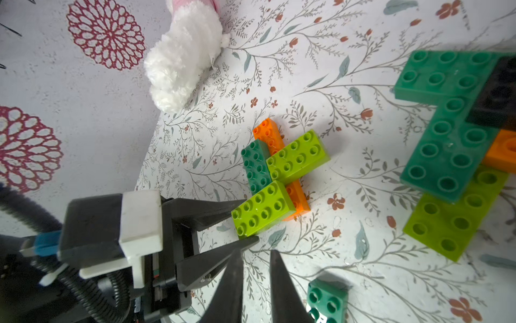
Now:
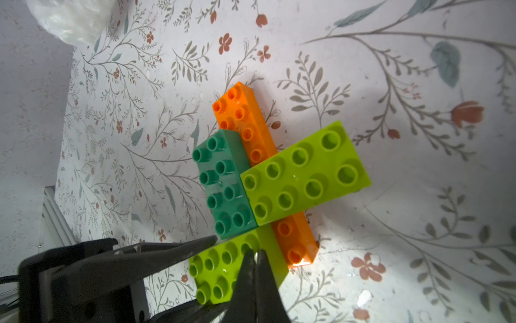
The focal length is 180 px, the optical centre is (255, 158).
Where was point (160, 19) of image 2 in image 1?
[217, 95]
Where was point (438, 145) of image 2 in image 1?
[358, 129]
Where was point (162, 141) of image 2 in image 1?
[214, 161]
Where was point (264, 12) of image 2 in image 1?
[274, 85]
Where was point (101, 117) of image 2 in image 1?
[172, 156]
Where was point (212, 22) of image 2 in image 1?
[247, 93]
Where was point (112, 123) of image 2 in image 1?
[180, 158]
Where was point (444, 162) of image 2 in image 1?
[362, 137]
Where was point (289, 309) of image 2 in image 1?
[294, 246]
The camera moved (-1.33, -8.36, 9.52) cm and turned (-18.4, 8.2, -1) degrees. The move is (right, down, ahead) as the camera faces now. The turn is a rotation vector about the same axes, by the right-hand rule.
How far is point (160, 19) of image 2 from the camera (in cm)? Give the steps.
Match in image 1: (217, 95)
Lens distortion: small, but non-square pixels can throw off triangulation
Depth by eye ≈ 21.8 cm
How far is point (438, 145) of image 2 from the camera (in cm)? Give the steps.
Match in image 1: (358, 129)
Lens distortion: small
Without the rotation = (358, 129) rotated by (18.4, -8.2, 1) degrees = (336, 70)
Disparity in x = 336 - 438 = -102 px
Pixels from centre = 336 - 255 = 81 px
Depth = (focal length · move right - pixels from centre · move ahead) / disparity = (180 · (-1.33) - 81 · 9.52) / (-102) = (-239.4 - 771.12) / (-102) = -1010.52 / (-102) = 9.9 cm
